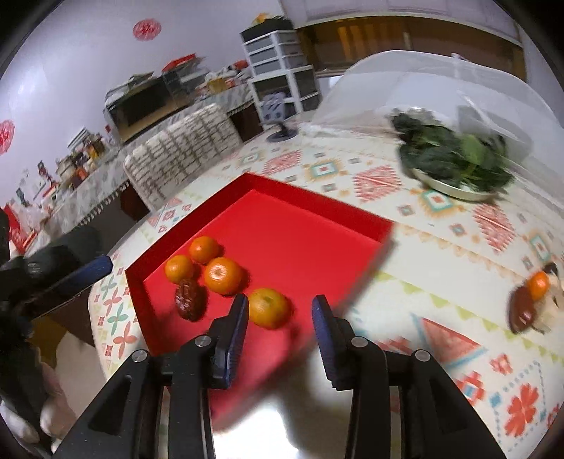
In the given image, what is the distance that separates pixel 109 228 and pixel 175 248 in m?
1.504

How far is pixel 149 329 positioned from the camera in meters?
0.183

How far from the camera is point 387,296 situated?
167 mm

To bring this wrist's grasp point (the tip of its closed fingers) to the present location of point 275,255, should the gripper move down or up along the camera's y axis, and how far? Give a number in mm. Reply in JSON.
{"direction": "up", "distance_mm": 24}

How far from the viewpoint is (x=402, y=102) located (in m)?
0.348

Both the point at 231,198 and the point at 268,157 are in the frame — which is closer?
the point at 231,198

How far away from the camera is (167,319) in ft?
0.686

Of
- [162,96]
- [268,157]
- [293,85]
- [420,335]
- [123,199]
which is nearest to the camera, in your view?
[420,335]

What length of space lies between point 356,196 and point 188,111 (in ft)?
4.182

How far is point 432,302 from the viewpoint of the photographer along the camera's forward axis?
148mm

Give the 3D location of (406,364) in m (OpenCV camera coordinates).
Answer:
(0.049, 0.047, 0.063)

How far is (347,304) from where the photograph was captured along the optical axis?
16.5cm

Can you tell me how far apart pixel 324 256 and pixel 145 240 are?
316 mm

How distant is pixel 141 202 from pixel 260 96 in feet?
3.782

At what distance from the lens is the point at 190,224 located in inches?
11.29

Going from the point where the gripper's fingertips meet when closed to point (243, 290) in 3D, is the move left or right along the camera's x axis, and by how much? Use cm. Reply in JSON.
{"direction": "left", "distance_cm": 3.6}

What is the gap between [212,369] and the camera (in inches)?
2.70

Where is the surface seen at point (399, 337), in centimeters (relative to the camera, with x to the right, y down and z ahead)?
(9.6, 7.4, 14.1)

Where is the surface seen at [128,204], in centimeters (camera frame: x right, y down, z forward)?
(-109.7, -28.4, 128.8)

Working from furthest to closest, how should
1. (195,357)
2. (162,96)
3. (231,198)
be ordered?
(162,96) > (231,198) > (195,357)

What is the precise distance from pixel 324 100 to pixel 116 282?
0.552m

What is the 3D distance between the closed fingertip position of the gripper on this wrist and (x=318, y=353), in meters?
0.063

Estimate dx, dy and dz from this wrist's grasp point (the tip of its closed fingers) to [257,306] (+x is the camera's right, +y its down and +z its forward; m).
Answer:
(-0.017, 0.012, 0.035)

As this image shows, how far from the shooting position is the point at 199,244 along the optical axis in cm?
23.6

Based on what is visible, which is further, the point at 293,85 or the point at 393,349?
the point at 293,85

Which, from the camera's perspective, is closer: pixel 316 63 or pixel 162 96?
pixel 162 96

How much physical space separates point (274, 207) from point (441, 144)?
0.255 metres
